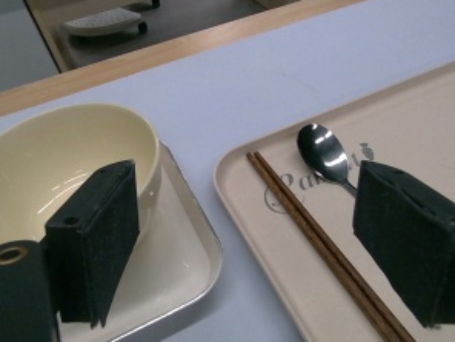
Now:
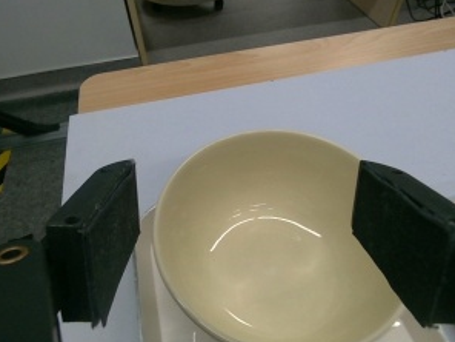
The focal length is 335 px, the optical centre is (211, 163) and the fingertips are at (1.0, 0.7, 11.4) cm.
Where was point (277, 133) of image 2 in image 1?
[75, 107]
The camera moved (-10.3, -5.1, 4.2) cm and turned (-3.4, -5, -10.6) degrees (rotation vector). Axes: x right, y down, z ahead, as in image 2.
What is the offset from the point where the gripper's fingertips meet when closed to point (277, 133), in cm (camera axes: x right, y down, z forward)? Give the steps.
Match in image 1: (75, 107)
Lens distortion: small
With the camera's turn undone = (75, 107) rotated by (3.4, 5, 10.6) degrees = (120, 67)
Shift in x = 120 - 277 = -157 px
Pixels from centre = 120 - 211 = -91 px
Depth = (focal length * move right - pixels from centre * move ahead) / shift = (335 * (-10.3) - (-91) * 4.2) / (-157) = (-3450.5 - (-382.2)) / (-157) = -3068.3 / (-157) = 19.5 cm
Right of the camera = (x - centre x) * depth / focal length = (277 - 211) * 19.5 / 335 = 3.8 cm
Down from the camera = (y - centre y) * depth / focal length = (133 - 163) * 19.5 / 335 = -1.7 cm
Offset = (right, down, depth) - fingertips = (3.8, -1.7, 19.5) - (1.0, 0.7, 11.4) = (2.8, -2.4, 8.1) cm
If I closed now, would that point be between the fingertips? no
